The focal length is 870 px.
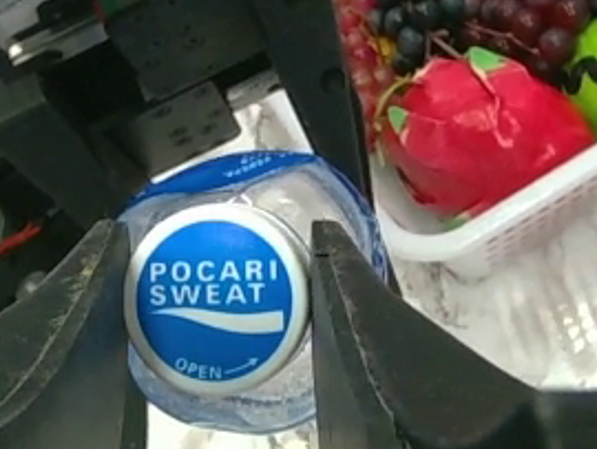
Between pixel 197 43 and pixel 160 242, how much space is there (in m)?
0.124

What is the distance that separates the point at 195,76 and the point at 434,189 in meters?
0.256

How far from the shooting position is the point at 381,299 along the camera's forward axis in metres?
0.105

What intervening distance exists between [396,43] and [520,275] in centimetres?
16.0

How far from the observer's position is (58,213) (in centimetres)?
64.0

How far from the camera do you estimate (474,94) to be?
0.470 m

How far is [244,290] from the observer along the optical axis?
133 mm

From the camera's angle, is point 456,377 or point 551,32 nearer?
point 456,377

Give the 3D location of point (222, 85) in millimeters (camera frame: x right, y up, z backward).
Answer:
(-25, 46, -281)

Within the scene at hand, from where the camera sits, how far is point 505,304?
508 millimetres

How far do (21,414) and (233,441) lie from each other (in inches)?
17.91

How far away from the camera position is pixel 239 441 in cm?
51.8

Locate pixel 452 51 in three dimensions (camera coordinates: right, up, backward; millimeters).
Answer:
(92, 104, -517)

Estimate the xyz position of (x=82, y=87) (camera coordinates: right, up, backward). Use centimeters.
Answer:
(-6.5, 4.1, -25.5)

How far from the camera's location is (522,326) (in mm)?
498

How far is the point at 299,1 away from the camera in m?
0.227

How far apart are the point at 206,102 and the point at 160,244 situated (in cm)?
15.1

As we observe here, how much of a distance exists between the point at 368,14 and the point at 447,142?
0.431 ft

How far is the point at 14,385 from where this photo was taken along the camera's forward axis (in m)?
0.082

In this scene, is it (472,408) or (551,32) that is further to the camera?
(551,32)
